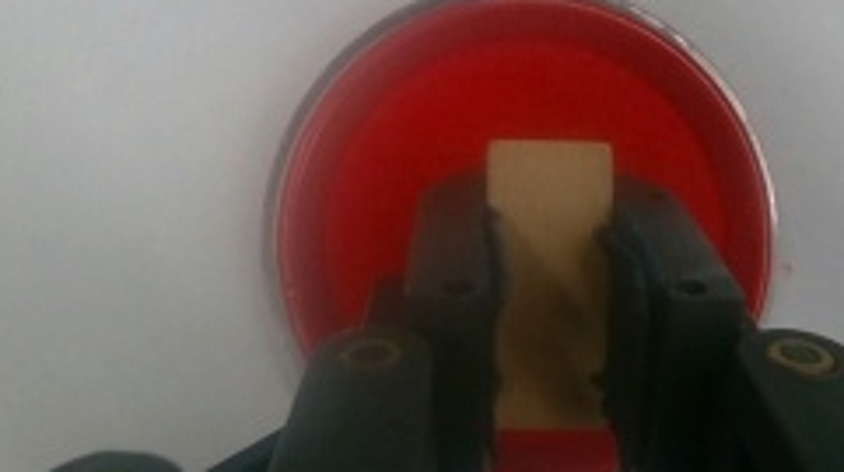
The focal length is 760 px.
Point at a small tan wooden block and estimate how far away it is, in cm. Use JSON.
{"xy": [548, 176], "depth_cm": 9.3}
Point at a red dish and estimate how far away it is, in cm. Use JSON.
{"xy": [509, 61], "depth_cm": 11.9}
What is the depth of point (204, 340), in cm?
12.6
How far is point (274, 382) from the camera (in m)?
0.128
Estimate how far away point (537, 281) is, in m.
0.093
